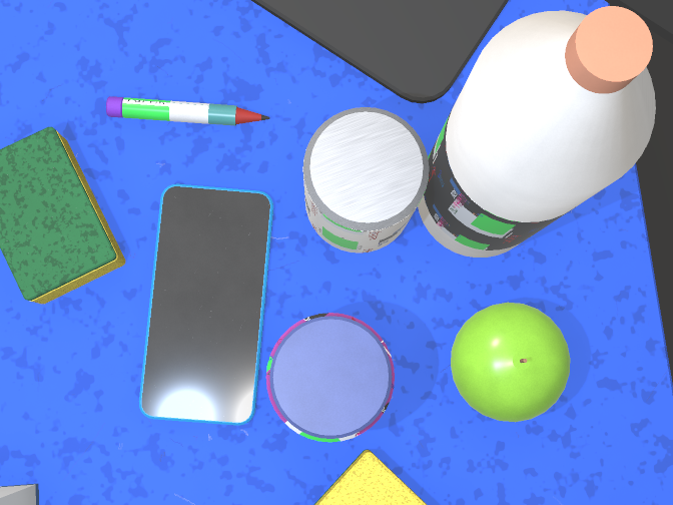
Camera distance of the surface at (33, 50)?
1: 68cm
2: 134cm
1: 68cm

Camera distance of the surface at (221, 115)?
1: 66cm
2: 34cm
1: 66cm

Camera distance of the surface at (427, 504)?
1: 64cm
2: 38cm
1: 64cm

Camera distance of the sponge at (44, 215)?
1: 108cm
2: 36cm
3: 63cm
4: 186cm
3: 63cm

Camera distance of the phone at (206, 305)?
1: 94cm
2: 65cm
2: 65cm

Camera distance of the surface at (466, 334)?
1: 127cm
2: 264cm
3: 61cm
3: 61cm

